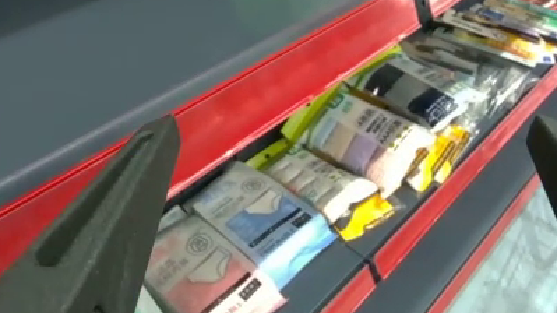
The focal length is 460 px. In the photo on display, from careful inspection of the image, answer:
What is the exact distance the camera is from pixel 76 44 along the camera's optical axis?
31.3 cm

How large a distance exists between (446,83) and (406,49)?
209mm

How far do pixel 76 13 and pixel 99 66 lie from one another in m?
0.087

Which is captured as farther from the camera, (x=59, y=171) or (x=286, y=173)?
(x=286, y=173)

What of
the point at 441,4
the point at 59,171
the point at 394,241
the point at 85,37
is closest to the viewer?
the point at 59,171

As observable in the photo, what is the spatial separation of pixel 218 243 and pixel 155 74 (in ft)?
1.369

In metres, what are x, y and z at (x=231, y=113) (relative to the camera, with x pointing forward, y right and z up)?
(0.278, -0.028, 0.025)

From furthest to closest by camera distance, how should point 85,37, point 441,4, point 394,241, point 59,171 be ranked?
point 394,241
point 441,4
point 85,37
point 59,171

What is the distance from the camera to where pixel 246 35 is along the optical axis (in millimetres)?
296

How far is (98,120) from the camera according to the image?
0.245m

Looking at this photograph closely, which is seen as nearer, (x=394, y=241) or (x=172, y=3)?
(x=172, y=3)

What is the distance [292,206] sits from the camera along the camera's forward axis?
2.252 ft

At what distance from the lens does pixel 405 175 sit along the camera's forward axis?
2.422ft

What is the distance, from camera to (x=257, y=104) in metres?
0.288

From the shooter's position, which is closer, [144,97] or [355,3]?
[144,97]

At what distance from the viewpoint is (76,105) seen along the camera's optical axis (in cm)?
25.8

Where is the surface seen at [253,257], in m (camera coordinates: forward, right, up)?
(0.626, -0.032, -0.138)

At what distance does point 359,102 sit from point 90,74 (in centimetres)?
57.5

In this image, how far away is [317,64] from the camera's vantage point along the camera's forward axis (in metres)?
0.313

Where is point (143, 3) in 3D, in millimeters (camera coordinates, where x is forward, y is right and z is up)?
(350, -100, 114)

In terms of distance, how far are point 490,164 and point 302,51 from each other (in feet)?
3.653

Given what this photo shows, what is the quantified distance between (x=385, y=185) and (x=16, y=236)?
0.573 meters

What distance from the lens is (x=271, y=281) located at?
1.985ft
